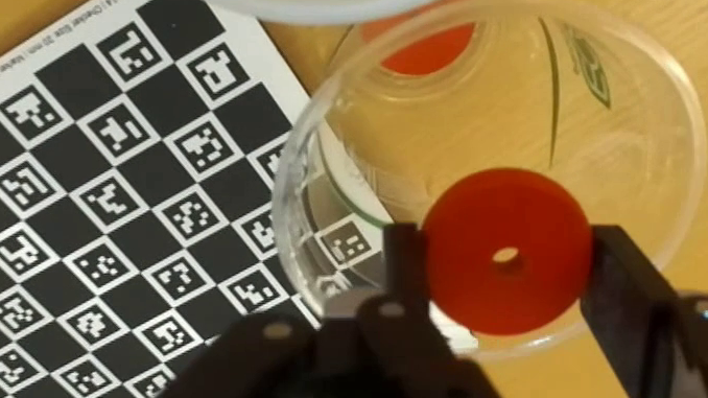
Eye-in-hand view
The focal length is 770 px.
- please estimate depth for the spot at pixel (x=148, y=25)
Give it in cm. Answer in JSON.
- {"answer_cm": 23.8}
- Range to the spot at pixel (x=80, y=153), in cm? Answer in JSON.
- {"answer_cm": 25.9}
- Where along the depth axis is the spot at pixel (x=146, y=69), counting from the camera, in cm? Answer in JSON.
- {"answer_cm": 24.5}
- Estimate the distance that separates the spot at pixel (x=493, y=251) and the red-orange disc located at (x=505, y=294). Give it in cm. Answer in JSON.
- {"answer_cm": 1.0}
